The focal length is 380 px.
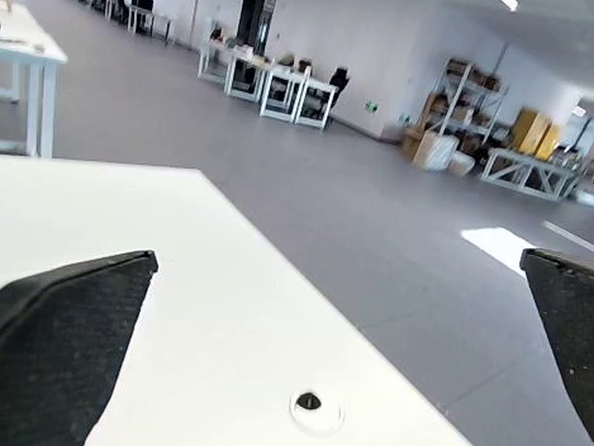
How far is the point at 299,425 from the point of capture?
385 mm

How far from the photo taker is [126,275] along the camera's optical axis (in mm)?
91

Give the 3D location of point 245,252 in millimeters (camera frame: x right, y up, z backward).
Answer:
(-88, -51, -665)

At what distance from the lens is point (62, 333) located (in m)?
0.071

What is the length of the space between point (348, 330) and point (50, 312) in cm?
50.8

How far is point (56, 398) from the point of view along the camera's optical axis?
68 millimetres

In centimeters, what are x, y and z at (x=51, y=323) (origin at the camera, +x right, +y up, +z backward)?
(-4.1, -1.7, -6.8)

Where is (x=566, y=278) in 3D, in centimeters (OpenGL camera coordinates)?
(5.6, -1.2, -7.6)

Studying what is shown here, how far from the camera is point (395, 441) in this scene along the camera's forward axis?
393 mm

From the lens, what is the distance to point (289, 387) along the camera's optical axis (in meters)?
0.427

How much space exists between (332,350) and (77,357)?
1.495ft

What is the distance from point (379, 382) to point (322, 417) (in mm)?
103

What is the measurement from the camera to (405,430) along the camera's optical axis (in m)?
0.410

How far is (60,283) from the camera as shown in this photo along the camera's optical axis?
72 mm

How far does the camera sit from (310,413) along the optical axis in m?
0.401
